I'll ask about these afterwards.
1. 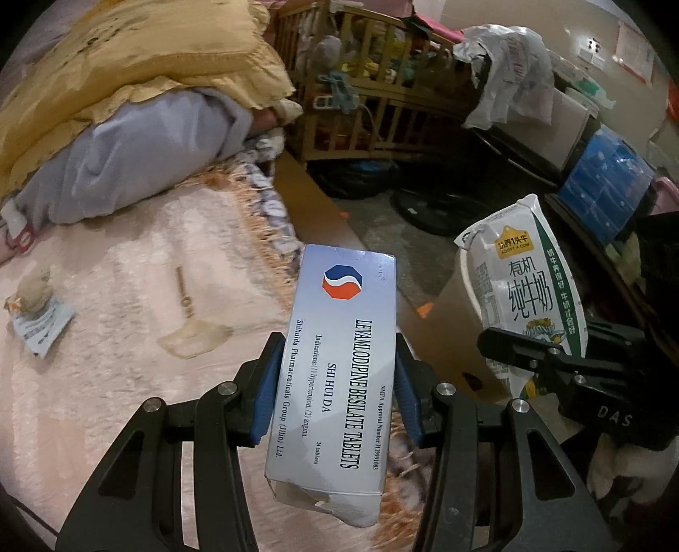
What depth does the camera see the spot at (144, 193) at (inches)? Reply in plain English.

It's roughly 10.2 in from the lens.

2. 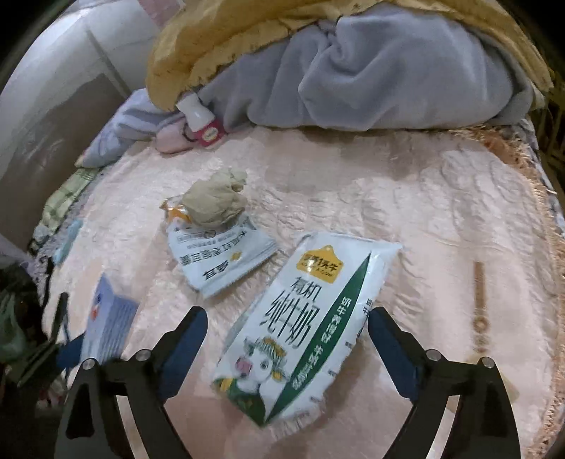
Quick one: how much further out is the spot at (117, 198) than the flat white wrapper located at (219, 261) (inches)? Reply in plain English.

Depth difference is 9.0 in.

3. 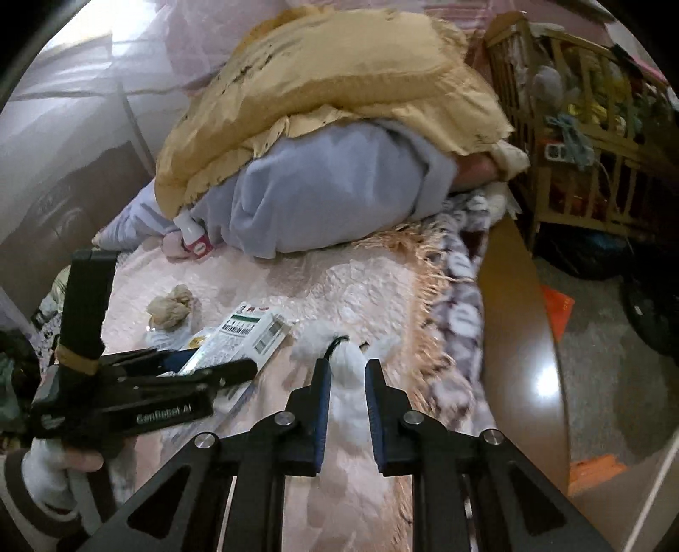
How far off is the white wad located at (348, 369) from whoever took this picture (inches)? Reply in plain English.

The white wad located at (348, 369) sits about 6.4 in away.

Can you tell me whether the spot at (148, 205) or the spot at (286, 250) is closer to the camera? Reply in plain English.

The spot at (286, 250), I think.

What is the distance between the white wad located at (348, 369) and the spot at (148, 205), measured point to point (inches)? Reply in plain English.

They're about 31.6 in apart.

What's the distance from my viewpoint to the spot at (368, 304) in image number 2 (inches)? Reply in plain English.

I'd say 4.1 in.

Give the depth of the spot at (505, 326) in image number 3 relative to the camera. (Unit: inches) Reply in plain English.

It's about 7.1 in away.

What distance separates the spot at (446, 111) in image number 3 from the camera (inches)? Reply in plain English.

Around 7.3 in.

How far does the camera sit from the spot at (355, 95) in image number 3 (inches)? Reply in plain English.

I'd say 8.1 in.

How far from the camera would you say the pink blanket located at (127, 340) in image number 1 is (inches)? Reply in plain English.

7.0 in or so.

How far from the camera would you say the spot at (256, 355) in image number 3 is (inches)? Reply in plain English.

It's 8.4 in away.

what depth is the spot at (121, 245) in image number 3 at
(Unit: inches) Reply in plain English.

Roughly 33.7 in.

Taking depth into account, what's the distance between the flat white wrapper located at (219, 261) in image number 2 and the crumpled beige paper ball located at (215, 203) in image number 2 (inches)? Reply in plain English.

I'd say 2.0 in.

